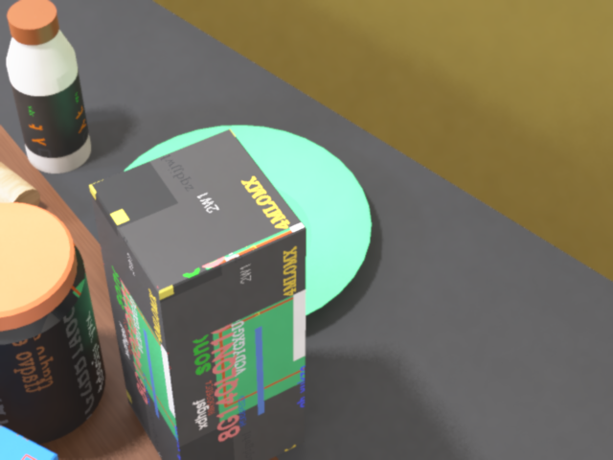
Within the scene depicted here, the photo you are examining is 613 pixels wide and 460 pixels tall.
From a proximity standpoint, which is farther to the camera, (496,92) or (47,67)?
(496,92)

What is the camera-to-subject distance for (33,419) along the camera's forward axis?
698 millimetres

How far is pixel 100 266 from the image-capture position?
80.9cm

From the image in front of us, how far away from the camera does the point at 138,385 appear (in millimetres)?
692

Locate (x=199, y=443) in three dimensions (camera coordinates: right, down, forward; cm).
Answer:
(-5.6, 11.2, 66.5)

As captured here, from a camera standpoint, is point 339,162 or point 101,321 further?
point 339,162

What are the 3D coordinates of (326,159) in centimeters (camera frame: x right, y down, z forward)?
(1.3, -4.7, 84.8)

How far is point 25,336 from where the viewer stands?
0.645 metres

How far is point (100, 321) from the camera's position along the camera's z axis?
781 mm

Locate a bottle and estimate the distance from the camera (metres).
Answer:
[46,88], 0.802 metres

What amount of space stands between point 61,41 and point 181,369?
28.0cm

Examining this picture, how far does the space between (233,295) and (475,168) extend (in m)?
0.592

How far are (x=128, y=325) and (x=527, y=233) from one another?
301 mm

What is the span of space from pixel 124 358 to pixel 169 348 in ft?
0.368

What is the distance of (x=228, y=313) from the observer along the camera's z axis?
59.7 cm

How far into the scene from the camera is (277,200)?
23.34 inches

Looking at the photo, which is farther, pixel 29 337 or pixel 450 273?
pixel 450 273

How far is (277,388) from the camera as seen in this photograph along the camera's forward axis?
0.669 meters
